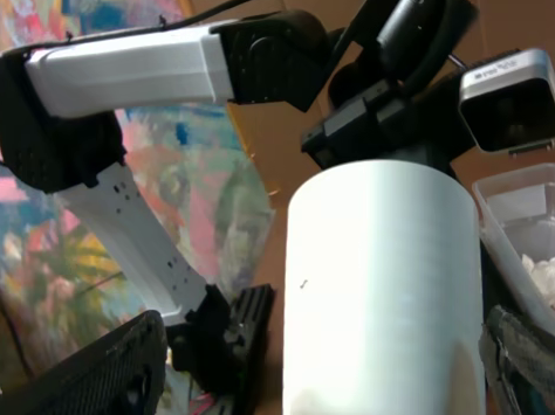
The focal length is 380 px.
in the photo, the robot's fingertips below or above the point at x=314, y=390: Above
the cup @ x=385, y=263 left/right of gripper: Right
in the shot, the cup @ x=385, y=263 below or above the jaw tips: Above
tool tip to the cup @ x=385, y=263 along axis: 0.023 metres
